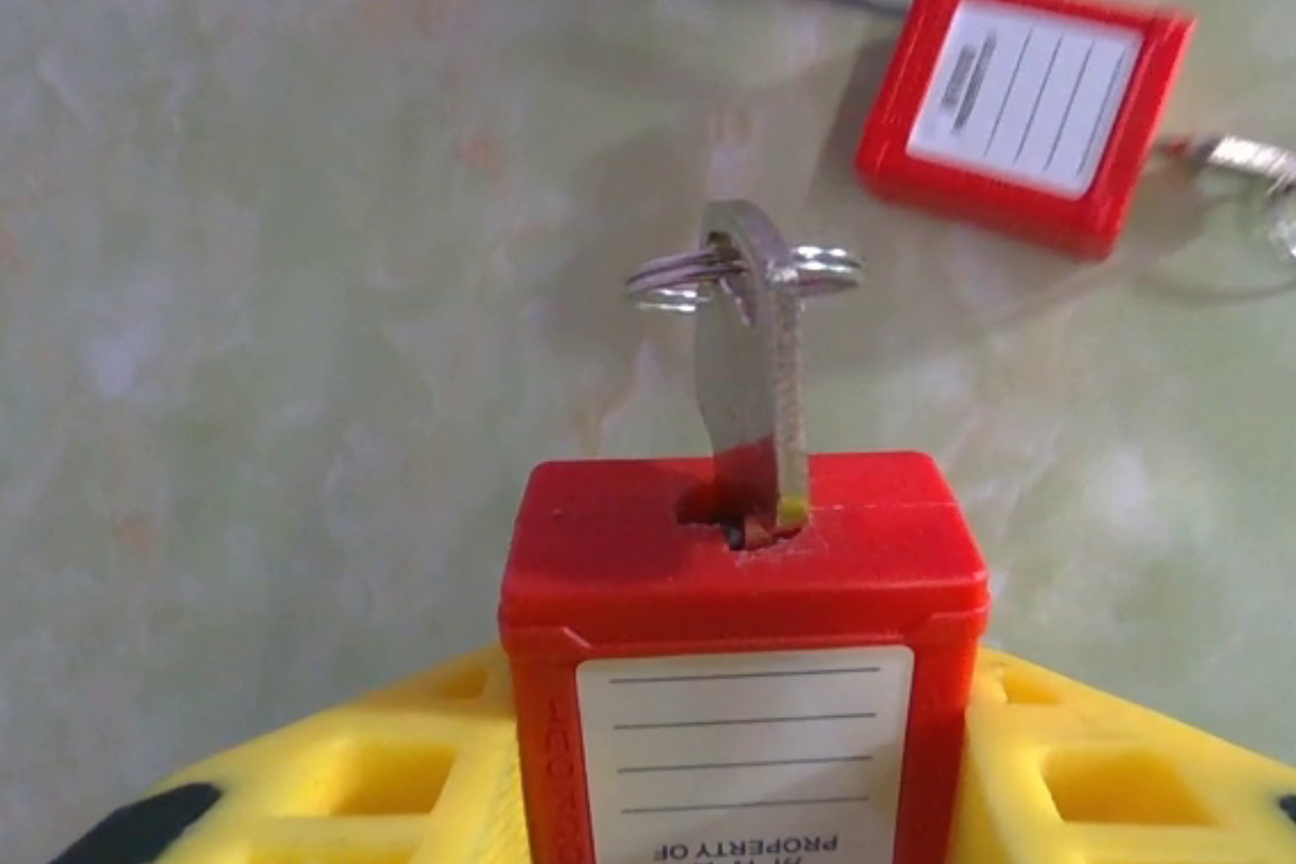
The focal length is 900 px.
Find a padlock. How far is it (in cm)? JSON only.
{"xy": [744, 625], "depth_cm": 6.7}
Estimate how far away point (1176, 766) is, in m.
0.065
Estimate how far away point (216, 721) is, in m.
0.199
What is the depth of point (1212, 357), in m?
0.153
